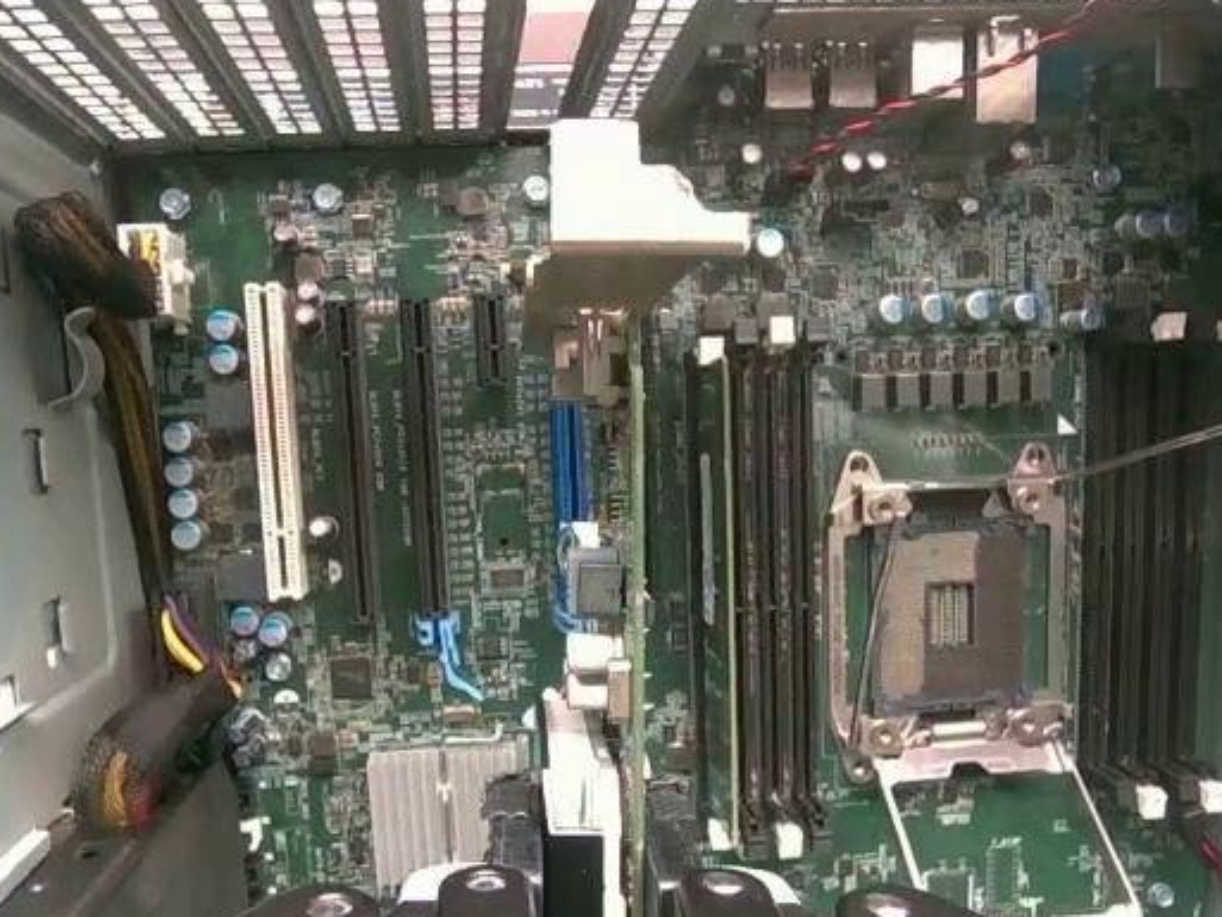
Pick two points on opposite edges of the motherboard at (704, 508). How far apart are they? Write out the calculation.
Physical size ≈ 31.2 cm
Edge pixels: (169, 499), (1205, 518)
Apparent size = √((1205 − 169)² + (518 − 499)²) = 1036 px
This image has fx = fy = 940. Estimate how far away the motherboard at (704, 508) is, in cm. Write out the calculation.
Distance from the camera = focal length × physical size ÷ apparent size = 940 × 31.2 ÷ 1036 = 28.3 cm
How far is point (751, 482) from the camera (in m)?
0.275
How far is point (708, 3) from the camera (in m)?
0.182
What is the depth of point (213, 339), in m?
0.256
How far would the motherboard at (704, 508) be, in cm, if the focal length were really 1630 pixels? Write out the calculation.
Distance from the camera = focal length × physical size ÷ apparent size = 1630 × 31.2 ÷ 1036 = 49.1 cm
